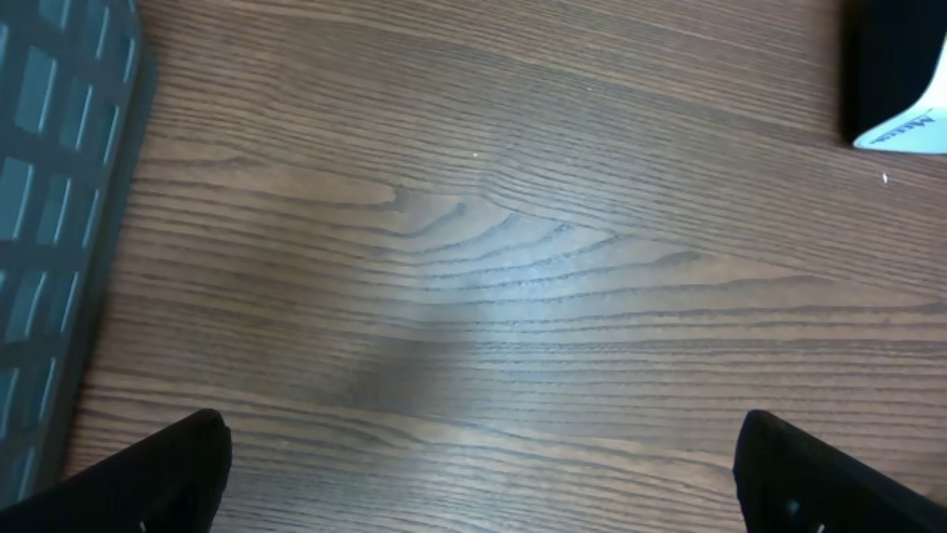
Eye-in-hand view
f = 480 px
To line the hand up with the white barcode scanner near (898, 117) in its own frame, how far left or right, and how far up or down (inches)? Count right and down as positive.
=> (9.5, -1.2)
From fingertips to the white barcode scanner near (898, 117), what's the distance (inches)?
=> 12.6
